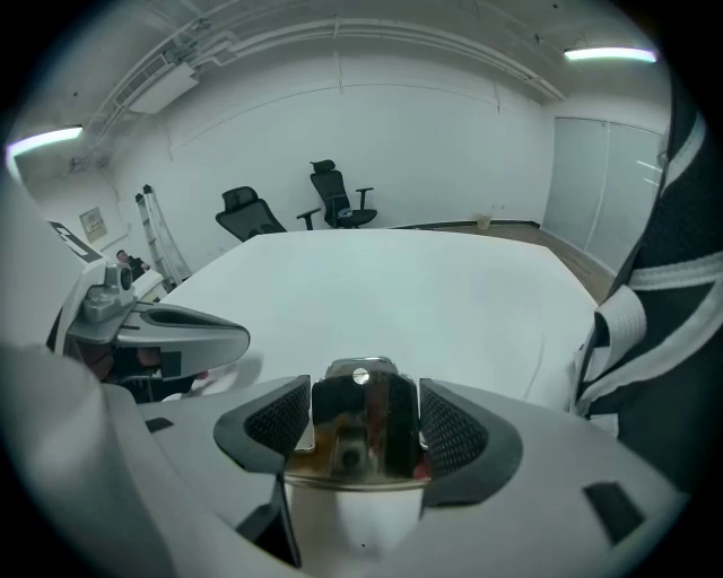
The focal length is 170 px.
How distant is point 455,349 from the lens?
0.460 feet

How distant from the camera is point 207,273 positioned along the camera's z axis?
0.38 m

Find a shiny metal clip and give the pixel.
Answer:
[363,441]

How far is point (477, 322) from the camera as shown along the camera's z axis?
0.16m

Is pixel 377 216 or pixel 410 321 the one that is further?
pixel 377 216

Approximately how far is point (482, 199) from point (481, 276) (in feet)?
11.36

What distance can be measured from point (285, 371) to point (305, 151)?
2562mm

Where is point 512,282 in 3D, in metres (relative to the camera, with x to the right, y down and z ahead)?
(0.215, -0.017, 0.197)

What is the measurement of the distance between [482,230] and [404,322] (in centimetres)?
334.0

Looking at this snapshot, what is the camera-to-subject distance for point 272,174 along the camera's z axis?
5.956ft

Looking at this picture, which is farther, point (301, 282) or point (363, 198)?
point (363, 198)

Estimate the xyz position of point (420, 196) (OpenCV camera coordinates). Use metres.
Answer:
(0.912, -1.512, 2.351)

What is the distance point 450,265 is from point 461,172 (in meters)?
3.08

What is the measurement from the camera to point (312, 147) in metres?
1.72

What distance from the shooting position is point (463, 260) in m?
0.26

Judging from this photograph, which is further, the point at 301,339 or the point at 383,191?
the point at 383,191

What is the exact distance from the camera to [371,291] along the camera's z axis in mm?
225

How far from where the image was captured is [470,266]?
0.24 m
